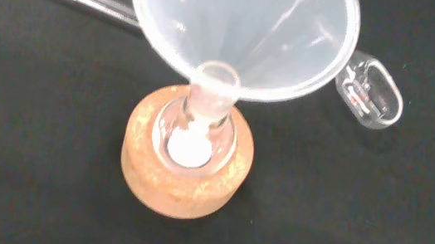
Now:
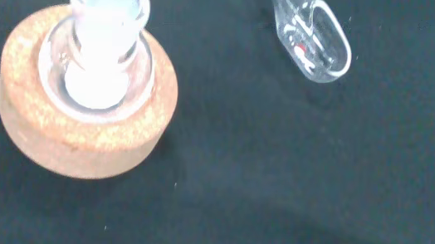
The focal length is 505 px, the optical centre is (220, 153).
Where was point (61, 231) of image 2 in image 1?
out of view
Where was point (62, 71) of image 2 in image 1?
[169, 141]
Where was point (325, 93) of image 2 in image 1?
[379, 137]
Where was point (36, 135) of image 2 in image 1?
[151, 189]
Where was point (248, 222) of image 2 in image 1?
out of view
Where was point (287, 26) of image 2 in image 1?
[346, 80]
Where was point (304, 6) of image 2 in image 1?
[360, 65]
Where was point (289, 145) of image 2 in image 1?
[346, 185]
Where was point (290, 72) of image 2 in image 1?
[347, 120]
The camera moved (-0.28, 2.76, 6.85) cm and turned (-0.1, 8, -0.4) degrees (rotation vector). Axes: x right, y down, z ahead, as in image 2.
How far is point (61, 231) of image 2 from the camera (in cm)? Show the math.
Match in image 1: out of view, so can't triangulate
Depth by eye ≈ 22.4 cm
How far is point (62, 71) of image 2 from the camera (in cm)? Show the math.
Match in image 1: (169, 141)
Lens distortion: small
Without the rotation = (169, 141) rotated by (0.1, -8, 0.4) degrees = (96, 139)
Disparity in y = 139 − 71 = 68 px
Pixels from centre = 139 − 153 = -14 px
Depth = (focal length × move down − pixels from centre × move ahead) ÷ disparity = (505 × 2.76 − (-14) × 6.85) ÷ 68 = (1393.8 − (-95.9)) ÷ 68 = 1489.7 ÷ 68 = 21.9 cm
